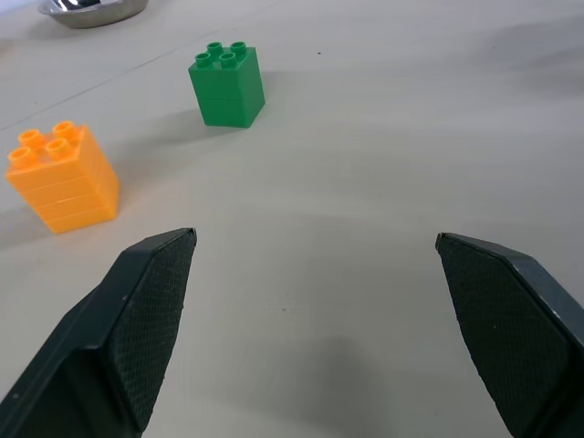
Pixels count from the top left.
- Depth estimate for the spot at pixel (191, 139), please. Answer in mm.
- around 231mm
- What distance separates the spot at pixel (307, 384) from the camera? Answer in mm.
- around 108mm
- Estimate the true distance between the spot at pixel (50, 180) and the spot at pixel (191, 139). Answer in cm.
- around 9.0cm
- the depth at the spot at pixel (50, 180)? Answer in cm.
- around 16.1cm
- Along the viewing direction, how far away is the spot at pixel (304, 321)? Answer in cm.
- around 12.4cm
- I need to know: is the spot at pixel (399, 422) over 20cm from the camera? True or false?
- false
